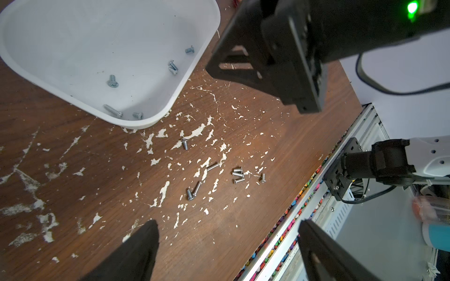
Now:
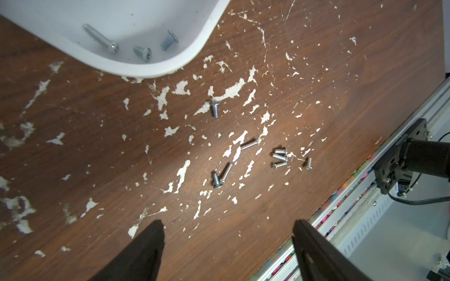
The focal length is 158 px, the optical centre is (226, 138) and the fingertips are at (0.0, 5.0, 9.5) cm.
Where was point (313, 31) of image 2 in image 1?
[248, 90]
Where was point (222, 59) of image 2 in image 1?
[188, 113]
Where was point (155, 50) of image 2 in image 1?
[145, 113]
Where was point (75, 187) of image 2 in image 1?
[87, 205]
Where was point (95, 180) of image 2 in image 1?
[101, 199]
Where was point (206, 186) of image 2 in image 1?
[182, 200]
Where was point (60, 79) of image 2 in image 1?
[86, 135]
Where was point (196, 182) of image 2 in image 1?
[174, 198]
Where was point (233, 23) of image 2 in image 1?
[193, 93]
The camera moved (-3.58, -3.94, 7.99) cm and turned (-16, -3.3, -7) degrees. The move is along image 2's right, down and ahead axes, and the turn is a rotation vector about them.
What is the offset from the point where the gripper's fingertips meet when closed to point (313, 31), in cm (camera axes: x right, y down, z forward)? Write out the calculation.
In image 1: (248, 90)
Lens distortion: small
With the camera's turn undone = (248, 90) rotated by (16, 3.3, 7) degrees = (271, 39)
Disparity in x = 271 - 313 = -42 px
Pixels from centre = 271 - 226 = 45 px
Depth = (focal length * move right - pixels from centre * move ahead) / disparity = (158 * (-3.58) - 45 * 7.99) / (-42) = (-565.64 - 359.55) / (-42) = -925.19 / (-42) = 22.0 cm
Right of the camera ~ 12.0 cm
Down from the camera ~ -14.0 cm
Offset = (right, down, depth) - fingertips = (12.0, -14.0, 22.0) - (0.0, 5.0, 9.5) = (12.0, -19.0, 12.5) cm
Would closing now pinch that exact spot? no
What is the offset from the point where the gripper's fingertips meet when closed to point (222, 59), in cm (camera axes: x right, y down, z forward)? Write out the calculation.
In image 1: (188, 113)
Lens distortion: small
With the camera's turn undone = (188, 113) rotated by (16, 3.3, 7) degrees = (201, 61)
Disparity in x = 201 - 222 = -21 px
Pixels from centre = 201 - 226 = -25 px
Depth = (focal length * move right - pixels from centre * move ahead) / disparity = (158 * (-3.58) - (-25) * 7.99) / (-21) = (-565.64 - (-199.75)) / (-21) = -365.89 / (-21) = 17.4 cm
Right of the camera ~ -0.5 cm
Down from the camera ~ -8.2 cm
Offset = (right, down, depth) - fingertips = (-0.5, -8.2, 17.4) - (0.0, 5.0, 9.5) = (-0.5, -13.2, 7.9) cm
Would closing now pinch that exact spot? no
